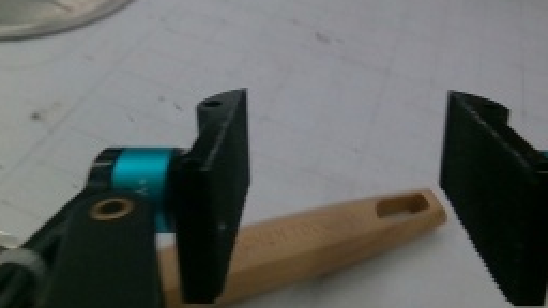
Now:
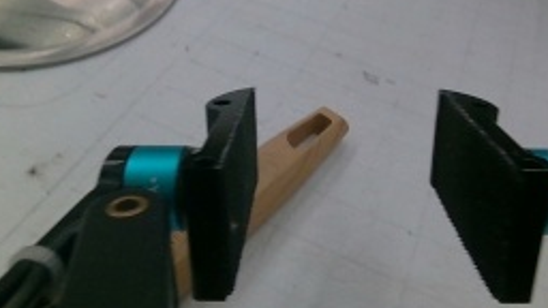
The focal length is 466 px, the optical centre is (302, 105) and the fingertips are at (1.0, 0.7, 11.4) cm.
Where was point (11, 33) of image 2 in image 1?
[5, 9]
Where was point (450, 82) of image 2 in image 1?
[390, 41]
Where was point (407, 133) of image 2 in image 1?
[354, 79]
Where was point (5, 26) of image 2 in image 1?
out of view
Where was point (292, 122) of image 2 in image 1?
[255, 74]
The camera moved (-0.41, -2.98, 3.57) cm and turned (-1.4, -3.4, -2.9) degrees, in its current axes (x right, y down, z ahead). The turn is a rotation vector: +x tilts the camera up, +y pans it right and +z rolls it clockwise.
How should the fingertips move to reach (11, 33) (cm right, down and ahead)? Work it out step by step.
In image 1: (5, 9)
Lens distortion: small
Without the rotation = (5, 9) rotated by (1.4, 3.4, 2.9) degrees = (46, -13)
Shift in y = -13 - 33 = -46 px
Pixels from centre = -13 - 105 = -118 px
Depth = (focal length · move down - pixels from centre · move ahead) / shift = (466 · (-2.98) - (-118) · 3.57) / (-46) = (-1388.68 - (-421.26)) / (-46) = -967.42 / (-46) = 21.0 cm
Right of the camera = (x - centre x) · depth / focal length = (11 - 302) · 21.0 / 466 = -13.1 cm
Down from the camera = (y - centre y) · depth / focal length = (33 - 105) · 21.0 / 466 = -3.2 cm
From the fingertips = (right, down, depth) - fingertips = (-13.1, -3.2, 21.0) - (1.0, 0.7, 11.4) = (-14.1, -3.9, 9.6) cm
Between the fingers? no
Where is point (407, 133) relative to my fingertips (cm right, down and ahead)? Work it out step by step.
In image 1: (354, 79)
Lens distortion: small
Without the rotation = (354, 79) rotated by (1.4, 3.4, 2.9) degrees = (384, 71)
Shift in y = 71 - 133 = -62 px
Pixels from centre = 71 - 105 = -34 px
Depth = (focal length · move down - pixels from centre · move ahead) / shift = (466 · (-2.98) - (-34) · 3.57) / (-62) = (-1388.68 - (-121.38)) / (-62) = -1267.3 / (-62) = 20.4 cm
Right of the camera = (x - centre x) · depth / focal length = (407 - 302) · 20.4 / 466 = 4.6 cm
Down from the camera = (y - centre y) · depth / focal length = (133 - 105) · 20.4 / 466 = 1.2 cm
From the fingertips = (right, down, depth) - fingertips = (4.6, 1.2, 20.4) - (1.0, 0.7, 11.4) = (3.6, 0.5, 9.0) cm
Between the fingers? no
